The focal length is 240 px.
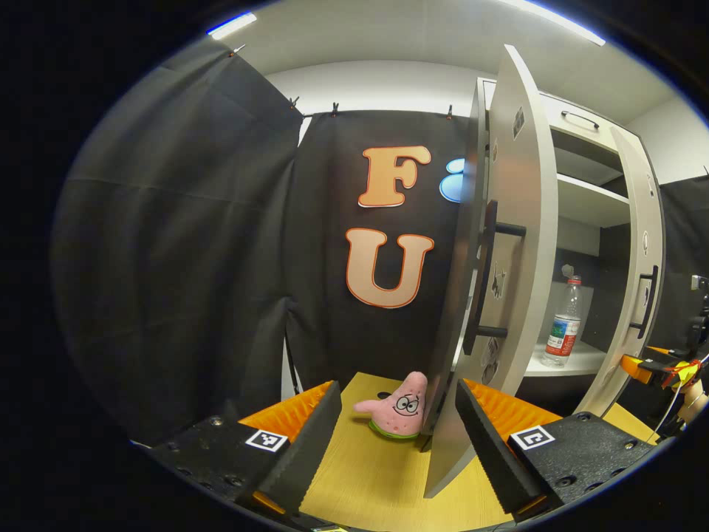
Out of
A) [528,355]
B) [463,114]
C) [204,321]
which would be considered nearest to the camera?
[528,355]

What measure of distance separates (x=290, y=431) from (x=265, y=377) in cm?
81.0

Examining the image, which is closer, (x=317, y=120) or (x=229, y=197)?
(x=229, y=197)

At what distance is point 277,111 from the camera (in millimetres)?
702

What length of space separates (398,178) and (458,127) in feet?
1.271

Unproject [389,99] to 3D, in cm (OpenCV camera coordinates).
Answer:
(10.5, -87.1, 83.5)

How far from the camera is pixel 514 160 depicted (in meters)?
0.194

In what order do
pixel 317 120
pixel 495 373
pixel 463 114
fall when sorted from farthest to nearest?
pixel 317 120 → pixel 463 114 → pixel 495 373

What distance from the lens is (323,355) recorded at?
0.919 meters

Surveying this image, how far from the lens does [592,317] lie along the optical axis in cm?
45.8

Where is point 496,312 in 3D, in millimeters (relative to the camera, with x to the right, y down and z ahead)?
(141, 54, 206)

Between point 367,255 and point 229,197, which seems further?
point 367,255

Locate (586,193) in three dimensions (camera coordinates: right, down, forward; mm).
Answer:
(505, -197, 316)

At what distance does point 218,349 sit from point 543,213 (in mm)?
822

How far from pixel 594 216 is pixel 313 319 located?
1.042m

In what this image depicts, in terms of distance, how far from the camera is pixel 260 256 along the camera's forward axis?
759 millimetres

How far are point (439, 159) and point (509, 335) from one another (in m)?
0.830

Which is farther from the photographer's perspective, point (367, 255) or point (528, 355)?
point (367, 255)

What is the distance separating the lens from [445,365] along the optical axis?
0.369 m

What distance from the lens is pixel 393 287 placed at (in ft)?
2.713

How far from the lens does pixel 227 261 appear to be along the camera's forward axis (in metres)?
0.639

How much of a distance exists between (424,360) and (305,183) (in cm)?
89.3

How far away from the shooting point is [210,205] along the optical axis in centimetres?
56.2
